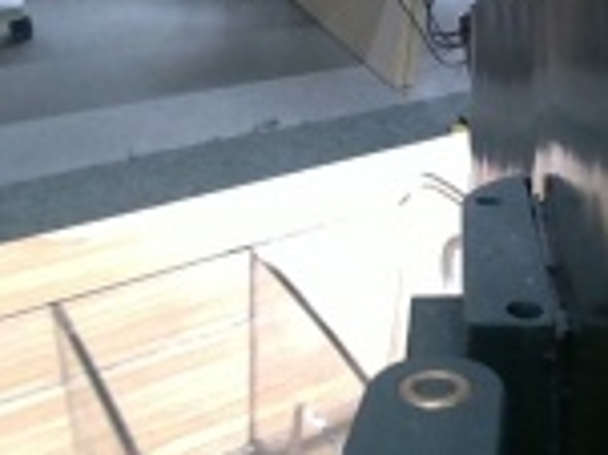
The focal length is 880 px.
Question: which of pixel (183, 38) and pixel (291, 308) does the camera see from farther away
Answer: Pixel (183, 38).

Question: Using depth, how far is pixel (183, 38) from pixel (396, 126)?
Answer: 0.60m.

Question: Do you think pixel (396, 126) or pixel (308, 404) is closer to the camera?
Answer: Pixel (308, 404).

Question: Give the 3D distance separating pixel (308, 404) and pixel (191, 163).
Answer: 1.38m.

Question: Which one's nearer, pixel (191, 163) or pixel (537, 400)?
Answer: Pixel (537, 400).

